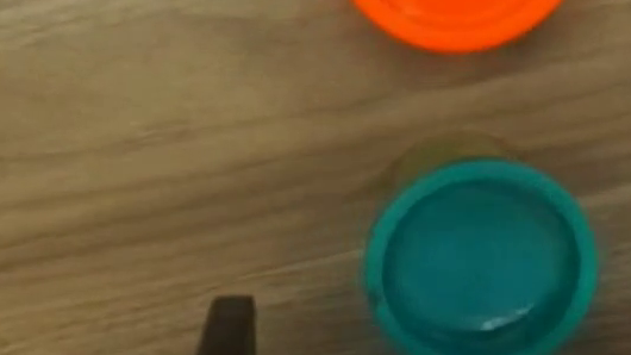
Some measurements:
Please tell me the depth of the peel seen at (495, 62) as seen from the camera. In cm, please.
Not in this picture.
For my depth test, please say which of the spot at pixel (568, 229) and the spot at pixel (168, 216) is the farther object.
The spot at pixel (168, 216).
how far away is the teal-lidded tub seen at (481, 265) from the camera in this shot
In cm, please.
About 21.7 centimeters.
